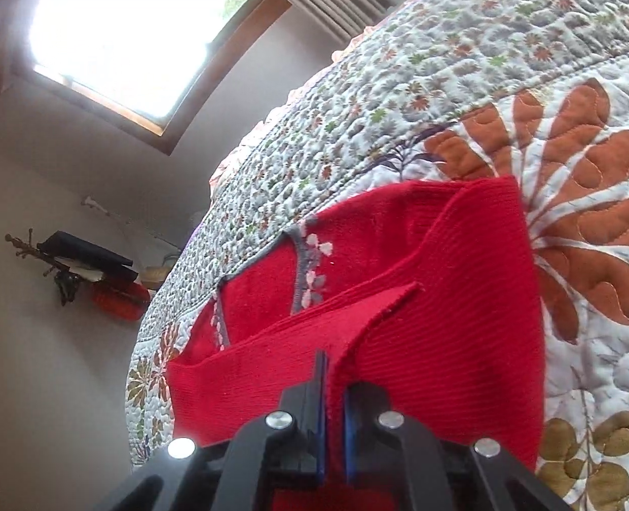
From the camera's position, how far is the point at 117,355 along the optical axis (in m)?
2.048

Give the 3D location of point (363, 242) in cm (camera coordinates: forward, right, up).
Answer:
(20.1, 3.2, 0.9)

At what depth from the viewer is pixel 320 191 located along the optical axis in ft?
0.854

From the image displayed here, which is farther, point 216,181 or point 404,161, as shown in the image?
point 216,181

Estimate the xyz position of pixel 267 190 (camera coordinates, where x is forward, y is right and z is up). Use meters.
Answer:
(0.339, -0.053, 0.072)

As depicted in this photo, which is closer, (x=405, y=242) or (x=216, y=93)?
(x=405, y=242)

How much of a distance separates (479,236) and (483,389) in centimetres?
6.7

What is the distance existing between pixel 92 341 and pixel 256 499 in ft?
8.653

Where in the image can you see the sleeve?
(348, 324)

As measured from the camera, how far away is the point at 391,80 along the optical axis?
213 millimetres

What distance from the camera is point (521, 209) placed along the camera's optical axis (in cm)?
12.1

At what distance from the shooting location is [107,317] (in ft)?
6.846

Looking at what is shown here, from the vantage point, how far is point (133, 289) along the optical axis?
2.078m

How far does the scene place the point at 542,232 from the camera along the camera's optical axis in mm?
118

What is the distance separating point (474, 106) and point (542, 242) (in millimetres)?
99

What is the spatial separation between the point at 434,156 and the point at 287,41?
1750 millimetres

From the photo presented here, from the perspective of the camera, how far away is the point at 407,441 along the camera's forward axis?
65 mm

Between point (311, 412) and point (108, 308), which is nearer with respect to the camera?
point (311, 412)
